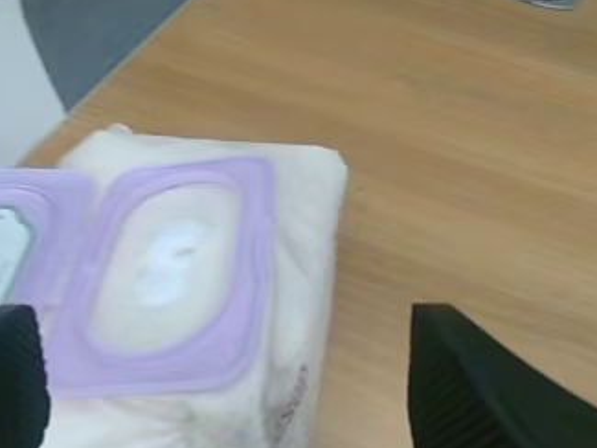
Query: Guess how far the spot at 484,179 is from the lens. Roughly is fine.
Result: 40 centimeters
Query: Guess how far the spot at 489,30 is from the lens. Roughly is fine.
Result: 50 centimeters
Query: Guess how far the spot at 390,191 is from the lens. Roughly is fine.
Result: 39 centimeters
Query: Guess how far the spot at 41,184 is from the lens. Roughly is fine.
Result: 26 centimeters
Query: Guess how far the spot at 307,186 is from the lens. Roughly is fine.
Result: 29 centimeters
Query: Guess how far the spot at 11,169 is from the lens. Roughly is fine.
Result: 27 centimeters
